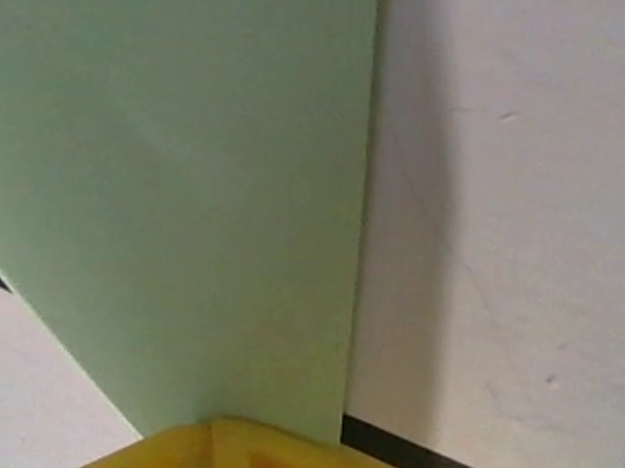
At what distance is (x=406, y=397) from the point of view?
8.0cm

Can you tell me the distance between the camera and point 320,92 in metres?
0.069

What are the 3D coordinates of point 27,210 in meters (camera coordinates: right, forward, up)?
(-0.034, 0.093, 0.003)

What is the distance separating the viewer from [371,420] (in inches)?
3.27

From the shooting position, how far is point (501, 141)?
2.56 inches

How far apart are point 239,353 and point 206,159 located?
2.2 centimetres

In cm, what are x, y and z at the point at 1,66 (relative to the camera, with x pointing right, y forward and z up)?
(-3.4, 8.4, 1.8)

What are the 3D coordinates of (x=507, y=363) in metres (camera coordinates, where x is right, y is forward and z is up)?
(0.016, 0.073, -0.011)

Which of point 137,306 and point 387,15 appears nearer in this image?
point 387,15

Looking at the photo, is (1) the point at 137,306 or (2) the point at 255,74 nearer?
(2) the point at 255,74

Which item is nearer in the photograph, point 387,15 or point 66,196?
point 387,15

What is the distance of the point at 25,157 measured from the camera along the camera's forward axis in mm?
89

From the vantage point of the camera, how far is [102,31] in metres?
0.076

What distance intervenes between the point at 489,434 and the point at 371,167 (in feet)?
0.087

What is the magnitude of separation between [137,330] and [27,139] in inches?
1.00

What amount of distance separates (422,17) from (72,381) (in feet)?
0.225

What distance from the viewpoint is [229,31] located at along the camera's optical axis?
0.070 m

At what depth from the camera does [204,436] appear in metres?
0.087

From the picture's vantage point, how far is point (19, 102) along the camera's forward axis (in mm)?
85

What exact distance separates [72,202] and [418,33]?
4.5 centimetres
